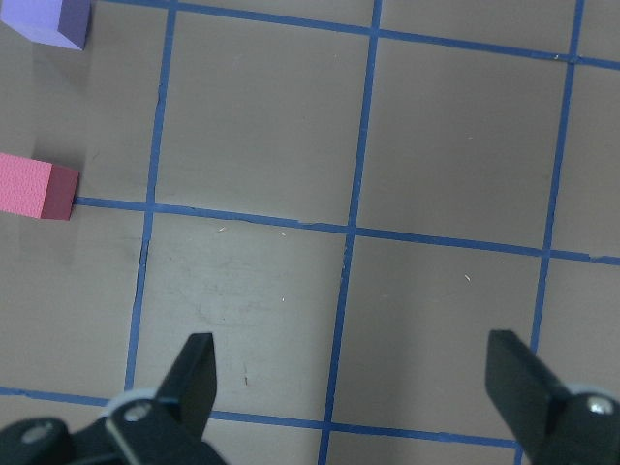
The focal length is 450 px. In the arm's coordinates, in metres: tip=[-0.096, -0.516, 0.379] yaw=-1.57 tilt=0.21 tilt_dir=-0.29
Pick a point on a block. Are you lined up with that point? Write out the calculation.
Block: pixel (37, 189)
Spot straight below the gripper: (316, 262)
Offset right in the picture ≈ -0.291 m
Offset up in the picture ≈ 0.086 m
Picture right, in the arm's axes = (cos(yaw), sin(yaw)) = (cos(-1.57), sin(-1.57)) = (0.001, -1.000)
Picture up, in the arm's axes = (-sin(yaw), cos(yaw)) = (1.000, 0.001)
Move = offset right · picture right + offset up · picture up = -0.291 · (0.001, -1.000) + 0.086 · (1.000, 0.001) = (0.086, 0.291) m
New position = tip + move = (-0.096, -0.516) + (0.086, 0.291) = (-0.010, -0.225) m
Length of the move = √(0.086² + 0.291²) = 0.303 m
Lined up (within 0.02 m)? 0.303 ≥ 0.02, so no
